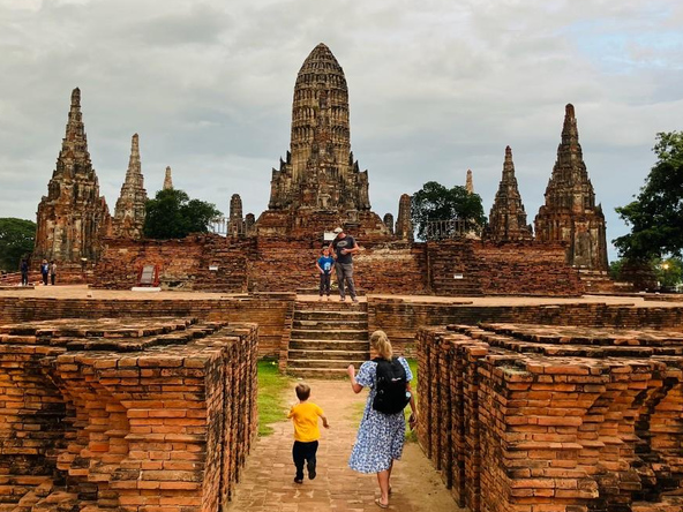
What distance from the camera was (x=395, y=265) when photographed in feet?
66.7

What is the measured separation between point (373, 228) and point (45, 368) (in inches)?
1630

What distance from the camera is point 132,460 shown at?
407 centimetres

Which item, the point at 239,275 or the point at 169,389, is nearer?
the point at 169,389

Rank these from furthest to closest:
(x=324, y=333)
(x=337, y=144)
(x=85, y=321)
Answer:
(x=337, y=144)
(x=324, y=333)
(x=85, y=321)

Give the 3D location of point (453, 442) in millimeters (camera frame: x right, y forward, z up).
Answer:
(957, 5614, -1584)

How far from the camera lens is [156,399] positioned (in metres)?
4.12

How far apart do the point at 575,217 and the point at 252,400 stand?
31.8 meters

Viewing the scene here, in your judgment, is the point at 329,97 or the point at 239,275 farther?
the point at 329,97

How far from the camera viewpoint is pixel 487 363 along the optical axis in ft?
14.7

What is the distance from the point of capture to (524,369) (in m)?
4.09

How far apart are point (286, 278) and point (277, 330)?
6.52 metres

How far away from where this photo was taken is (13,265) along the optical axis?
2588 inches

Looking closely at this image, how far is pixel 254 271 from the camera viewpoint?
64.1 ft

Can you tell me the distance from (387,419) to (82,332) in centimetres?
249

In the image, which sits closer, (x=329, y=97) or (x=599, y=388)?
(x=599, y=388)

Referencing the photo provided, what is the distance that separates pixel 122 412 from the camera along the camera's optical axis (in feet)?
14.0

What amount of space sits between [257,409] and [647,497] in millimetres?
4890

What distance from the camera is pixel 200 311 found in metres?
13.1

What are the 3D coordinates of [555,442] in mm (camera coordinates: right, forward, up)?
(1287, 3957, -1120)

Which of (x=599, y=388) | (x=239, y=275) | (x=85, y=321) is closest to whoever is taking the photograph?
(x=599, y=388)

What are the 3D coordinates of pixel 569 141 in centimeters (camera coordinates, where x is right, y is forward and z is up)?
(1268, 3635, 639)

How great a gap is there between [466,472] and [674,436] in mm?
1508
